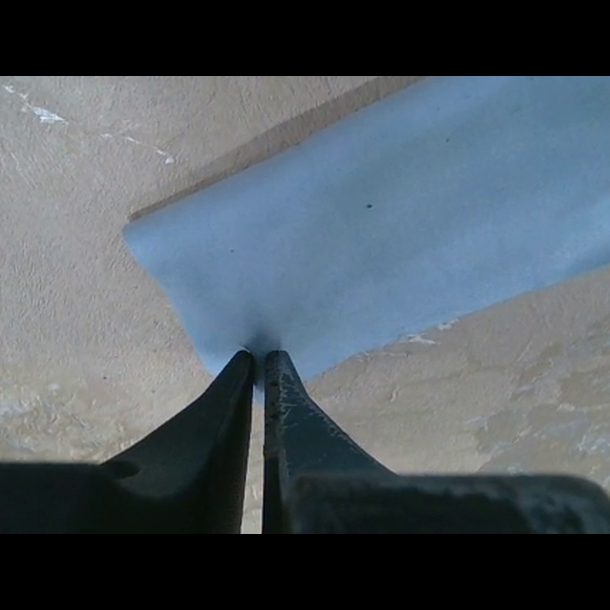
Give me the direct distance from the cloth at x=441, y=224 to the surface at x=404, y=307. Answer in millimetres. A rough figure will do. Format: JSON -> {"estimate_mm": 26}
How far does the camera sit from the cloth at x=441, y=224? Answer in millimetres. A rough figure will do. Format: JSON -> {"estimate_mm": 140}
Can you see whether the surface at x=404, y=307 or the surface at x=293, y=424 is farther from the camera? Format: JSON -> {"estimate": "surface at x=404, y=307"}
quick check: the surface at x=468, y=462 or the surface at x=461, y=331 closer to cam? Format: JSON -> {"estimate": "surface at x=461, y=331"}
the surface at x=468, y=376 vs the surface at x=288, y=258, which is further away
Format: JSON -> {"estimate": "surface at x=468, y=376"}
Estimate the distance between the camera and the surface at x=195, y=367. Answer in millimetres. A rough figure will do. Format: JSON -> {"estimate_mm": 161}
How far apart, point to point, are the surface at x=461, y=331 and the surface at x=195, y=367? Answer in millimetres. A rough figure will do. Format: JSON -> {"estimate_mm": 78}
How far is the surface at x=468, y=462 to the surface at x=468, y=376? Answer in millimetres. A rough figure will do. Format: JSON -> {"estimate_mm": 38}
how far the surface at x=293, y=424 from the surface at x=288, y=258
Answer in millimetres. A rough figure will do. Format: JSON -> {"estimate_mm": 57}
